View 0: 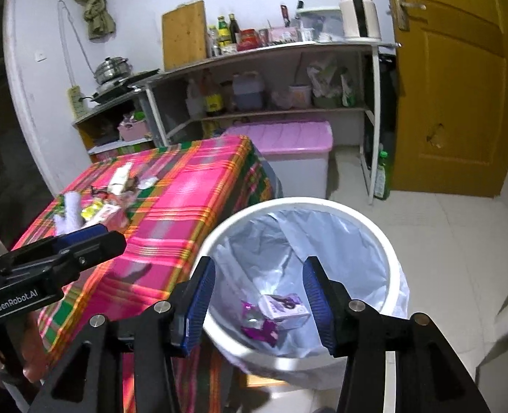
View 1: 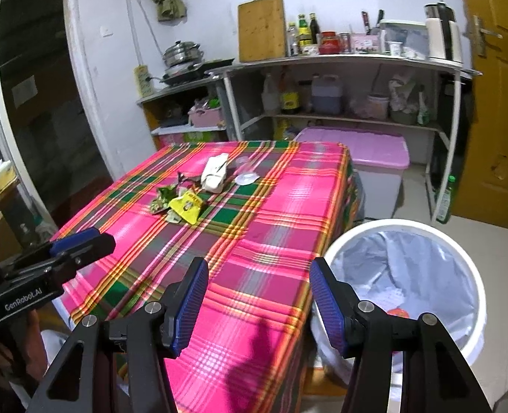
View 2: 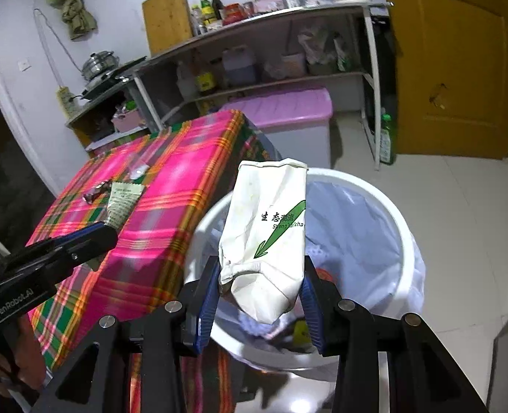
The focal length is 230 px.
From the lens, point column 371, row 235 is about 9.9 inches away.
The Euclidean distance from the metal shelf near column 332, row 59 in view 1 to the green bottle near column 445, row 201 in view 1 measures 30.7 inches.
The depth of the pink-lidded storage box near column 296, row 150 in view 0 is 33.2 inches.
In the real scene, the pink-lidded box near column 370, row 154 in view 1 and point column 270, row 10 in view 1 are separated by 40.1 inches, point to point.
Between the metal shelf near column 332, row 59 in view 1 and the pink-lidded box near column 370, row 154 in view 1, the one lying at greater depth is the pink-lidded box.
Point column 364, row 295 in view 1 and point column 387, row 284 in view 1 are 1.8 inches apart.
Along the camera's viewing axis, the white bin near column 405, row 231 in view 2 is 7.6 inches out.
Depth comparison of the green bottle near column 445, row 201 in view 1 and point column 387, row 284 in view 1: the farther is the green bottle near column 445, row 201 in view 1.
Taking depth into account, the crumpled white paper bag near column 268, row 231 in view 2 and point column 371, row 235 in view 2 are 7.5 inches apart.
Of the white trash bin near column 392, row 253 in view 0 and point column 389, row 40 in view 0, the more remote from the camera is point column 389, row 40 in view 0.
